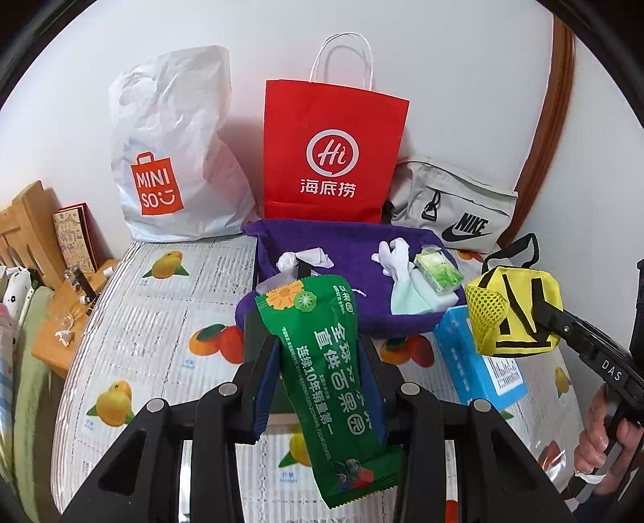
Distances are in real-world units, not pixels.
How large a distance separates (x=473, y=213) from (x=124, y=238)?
89.4 cm

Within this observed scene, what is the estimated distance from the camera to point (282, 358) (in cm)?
11.3

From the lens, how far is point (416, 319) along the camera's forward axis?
30.9 centimetres

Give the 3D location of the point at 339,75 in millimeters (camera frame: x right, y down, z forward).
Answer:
(42, -394, 356)

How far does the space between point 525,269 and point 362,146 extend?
0.305 meters

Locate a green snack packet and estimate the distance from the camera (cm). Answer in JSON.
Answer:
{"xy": [326, 382], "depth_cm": 10.7}

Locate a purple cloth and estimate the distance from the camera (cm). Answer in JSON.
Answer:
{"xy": [350, 258], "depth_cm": 42.1}

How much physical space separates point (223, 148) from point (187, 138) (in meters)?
0.071

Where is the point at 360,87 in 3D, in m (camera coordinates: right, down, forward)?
(0.083, -0.379, 0.376)

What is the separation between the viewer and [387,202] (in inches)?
18.57

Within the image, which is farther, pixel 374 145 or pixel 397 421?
pixel 374 145

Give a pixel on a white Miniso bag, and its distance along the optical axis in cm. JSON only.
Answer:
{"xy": [173, 161], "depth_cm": 26.6}

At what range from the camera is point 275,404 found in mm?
189

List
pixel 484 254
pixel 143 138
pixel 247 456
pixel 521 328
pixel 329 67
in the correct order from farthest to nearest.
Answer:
pixel 484 254, pixel 329 67, pixel 143 138, pixel 247 456, pixel 521 328

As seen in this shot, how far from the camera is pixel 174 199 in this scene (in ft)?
1.015

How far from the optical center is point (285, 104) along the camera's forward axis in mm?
304

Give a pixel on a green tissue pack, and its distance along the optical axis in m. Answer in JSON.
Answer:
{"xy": [439, 274], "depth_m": 0.340}

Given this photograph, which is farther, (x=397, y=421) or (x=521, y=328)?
(x=521, y=328)

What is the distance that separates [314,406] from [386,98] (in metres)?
0.407

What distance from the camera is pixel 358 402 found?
0.104 meters

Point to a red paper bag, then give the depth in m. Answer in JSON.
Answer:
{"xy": [330, 153], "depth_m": 0.365}

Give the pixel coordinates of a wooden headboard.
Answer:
[28, 225]

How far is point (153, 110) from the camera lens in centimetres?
21.2
